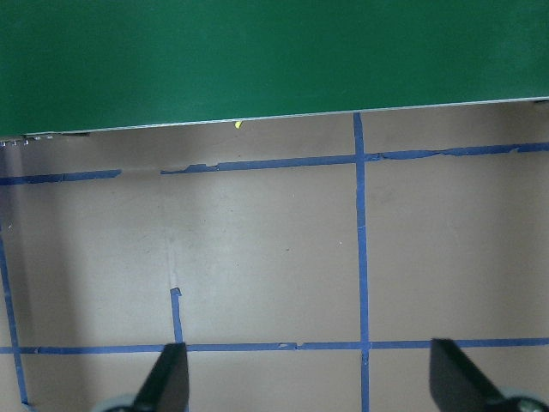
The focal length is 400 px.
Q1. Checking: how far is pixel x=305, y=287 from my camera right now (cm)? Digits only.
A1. 51.4

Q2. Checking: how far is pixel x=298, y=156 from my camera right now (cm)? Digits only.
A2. 49.3

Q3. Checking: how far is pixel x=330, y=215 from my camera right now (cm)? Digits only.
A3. 49.9

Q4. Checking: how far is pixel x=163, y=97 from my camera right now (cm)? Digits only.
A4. 42.3

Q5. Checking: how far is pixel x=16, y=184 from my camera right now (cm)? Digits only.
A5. 53.1

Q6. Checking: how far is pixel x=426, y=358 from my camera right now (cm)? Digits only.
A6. 51.1

